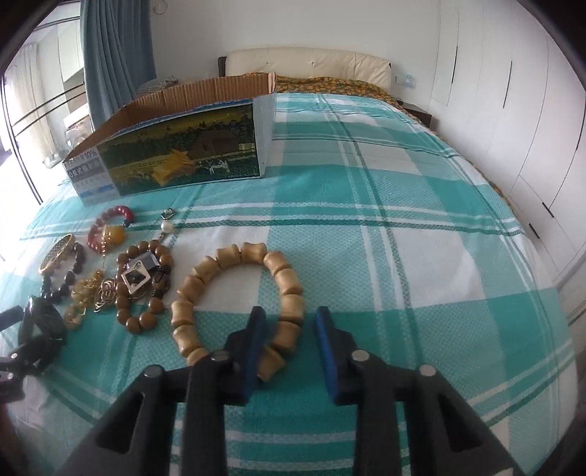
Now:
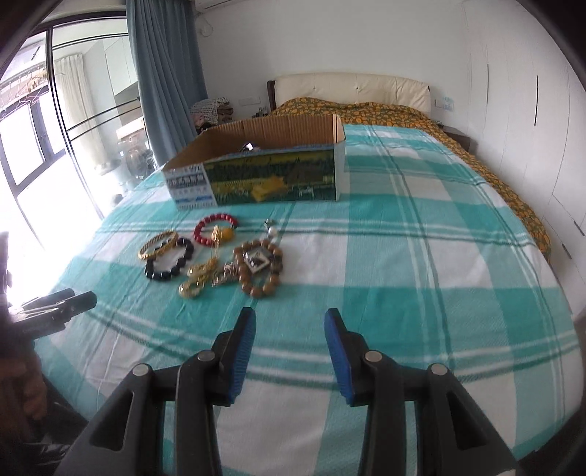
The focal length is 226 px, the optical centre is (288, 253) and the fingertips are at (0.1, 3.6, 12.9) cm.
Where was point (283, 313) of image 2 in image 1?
[167, 357]
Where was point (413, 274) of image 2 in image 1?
[370, 286]
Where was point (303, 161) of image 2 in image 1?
[210, 125]
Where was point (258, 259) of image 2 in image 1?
[139, 273]
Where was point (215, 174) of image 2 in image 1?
[111, 156]
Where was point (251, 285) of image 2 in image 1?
[128, 314]
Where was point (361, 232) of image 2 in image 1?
[290, 221]
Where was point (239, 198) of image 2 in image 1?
[141, 184]
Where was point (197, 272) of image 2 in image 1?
[80, 292]
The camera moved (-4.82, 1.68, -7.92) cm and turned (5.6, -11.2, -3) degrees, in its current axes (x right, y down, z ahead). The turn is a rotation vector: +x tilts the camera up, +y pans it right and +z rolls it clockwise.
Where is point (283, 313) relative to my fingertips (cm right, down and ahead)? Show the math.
Same point in image 1: (167, 357)
Lens distortion: too large to triangulate
Depth by eye ≈ 19.3 cm
Right of the camera = (x − centre x) × depth / focal length = (283 − 288) × 19.3 / 226 = -0.4 cm
Down from the camera = (y − centre y) × depth / focal length = (313 − 253) × 19.3 / 226 = 5.1 cm
Offset = (right, down, depth) − fingertips = (-0.4, 5.1, 19.3) − (0.1, 3.6, 12.9) = (-0.5, 1.5, 6.4) cm
Between the fingers? no
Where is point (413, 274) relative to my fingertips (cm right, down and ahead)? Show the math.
Same point in image 1: (370, 286)
Lens distortion: significant, but it mostly cancels in the depth
With the camera's turn undone = (370, 286) rotated by (-5.6, 11.2, 3) degrees = (424, 320)
Parallax in y = 320 − 274 = 46 px
Pixels from centre = 320 − 253 = 67 px
Depth = (focal length × move down − pixels from centre × move ahead) / parallax = (226 × 1.68 − 67 × (-7.92)) / 46 = (379.68 − (-530.64)) / 46 = 910.32 / 46 = 19.8 cm
Right of the camera ≈ 12.3 cm
Down from the camera ≈ 2.1 cm
Offset = (right, down, depth) − fingertips = (12.3, 2.1, 19.8) − (0.1, 3.6, 12.9) = (12.2, -1.5, 6.9) cm
Between the fingers? no
